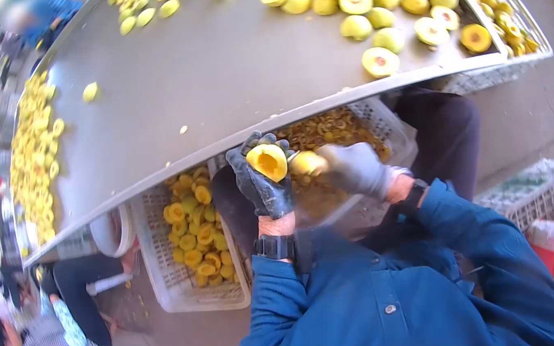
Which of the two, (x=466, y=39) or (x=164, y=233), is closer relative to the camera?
(x=466, y=39)

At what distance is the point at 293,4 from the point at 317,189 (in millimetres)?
534

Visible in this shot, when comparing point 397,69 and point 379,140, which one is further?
point 379,140

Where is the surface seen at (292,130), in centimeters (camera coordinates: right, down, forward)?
(4.9, -13.6, 79.8)

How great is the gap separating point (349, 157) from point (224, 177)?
289mm

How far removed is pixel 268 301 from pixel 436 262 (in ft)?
0.938

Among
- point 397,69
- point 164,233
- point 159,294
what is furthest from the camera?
point 164,233

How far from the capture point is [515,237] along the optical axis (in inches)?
8.00

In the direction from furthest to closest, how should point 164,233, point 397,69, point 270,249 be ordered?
point 164,233 > point 397,69 > point 270,249

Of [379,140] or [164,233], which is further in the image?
[164,233]

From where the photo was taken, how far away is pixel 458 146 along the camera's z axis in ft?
1.185

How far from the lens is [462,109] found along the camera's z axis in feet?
1.158

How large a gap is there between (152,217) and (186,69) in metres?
0.516

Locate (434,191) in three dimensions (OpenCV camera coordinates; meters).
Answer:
(0.231, 0.025, 0.318)

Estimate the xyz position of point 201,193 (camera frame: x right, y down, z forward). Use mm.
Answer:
(-255, 66, 819)

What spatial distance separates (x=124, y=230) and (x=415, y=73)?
981 millimetres

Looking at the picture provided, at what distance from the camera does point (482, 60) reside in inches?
13.04

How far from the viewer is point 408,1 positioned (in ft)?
1.333

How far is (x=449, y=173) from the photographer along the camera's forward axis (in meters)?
0.368

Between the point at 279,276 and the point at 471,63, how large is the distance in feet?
1.694

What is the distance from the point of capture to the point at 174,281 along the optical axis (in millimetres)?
788

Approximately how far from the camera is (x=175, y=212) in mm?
838

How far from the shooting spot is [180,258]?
84.2 centimetres
